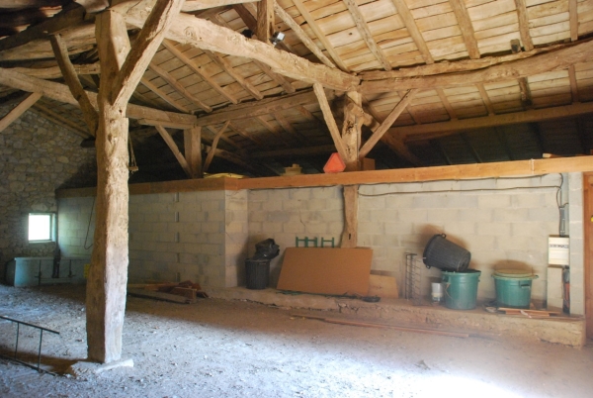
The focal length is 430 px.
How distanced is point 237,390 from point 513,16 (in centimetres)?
463

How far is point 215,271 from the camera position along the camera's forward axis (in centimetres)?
680

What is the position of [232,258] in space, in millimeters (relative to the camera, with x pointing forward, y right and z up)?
(6805, -1001, -939)

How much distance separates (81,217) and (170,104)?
3480mm

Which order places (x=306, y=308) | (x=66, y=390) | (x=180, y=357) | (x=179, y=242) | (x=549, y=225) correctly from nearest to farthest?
(x=66, y=390) → (x=180, y=357) → (x=549, y=225) → (x=306, y=308) → (x=179, y=242)

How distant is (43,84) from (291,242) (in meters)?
4.10

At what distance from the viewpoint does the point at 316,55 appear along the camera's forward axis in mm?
5621

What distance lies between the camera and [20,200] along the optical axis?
8812mm

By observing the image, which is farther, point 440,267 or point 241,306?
point 241,306

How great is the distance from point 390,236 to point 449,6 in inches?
111

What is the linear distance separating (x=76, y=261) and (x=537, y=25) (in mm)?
8749

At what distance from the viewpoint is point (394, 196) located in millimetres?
5711

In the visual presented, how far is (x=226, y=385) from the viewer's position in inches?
132

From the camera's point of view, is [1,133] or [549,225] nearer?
[549,225]

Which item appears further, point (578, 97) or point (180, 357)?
point (578, 97)

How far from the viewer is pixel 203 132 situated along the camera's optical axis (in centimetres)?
860

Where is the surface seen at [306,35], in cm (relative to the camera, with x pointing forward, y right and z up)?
(536, 13, 202)

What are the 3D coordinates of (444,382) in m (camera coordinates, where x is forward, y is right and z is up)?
(3.45, 1.18, -1.46)

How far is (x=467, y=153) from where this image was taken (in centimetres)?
863

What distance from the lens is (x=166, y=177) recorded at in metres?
11.2

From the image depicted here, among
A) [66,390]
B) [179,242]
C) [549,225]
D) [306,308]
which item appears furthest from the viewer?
[179,242]

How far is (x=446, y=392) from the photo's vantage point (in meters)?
3.26

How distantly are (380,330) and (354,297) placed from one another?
817 mm
